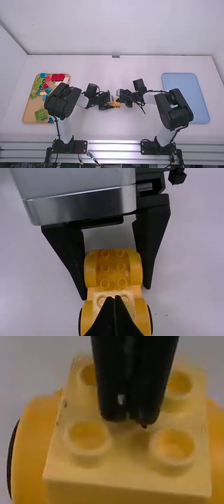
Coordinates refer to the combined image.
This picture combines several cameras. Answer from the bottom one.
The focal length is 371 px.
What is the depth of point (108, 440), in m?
0.071
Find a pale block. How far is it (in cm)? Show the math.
Pixel: (127, 501)
Opposite edges: (51, 436), (210, 457)
Size in the image = √((210 − 51)² + (457 − 436)²) = 160 px
True size ≈ 3.2 cm
Distance from the camera = focal length × true size ÷ size in the image = 371 × 3.2 ÷ 160 = 7.4 cm
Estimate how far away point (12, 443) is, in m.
0.095
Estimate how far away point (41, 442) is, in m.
0.089
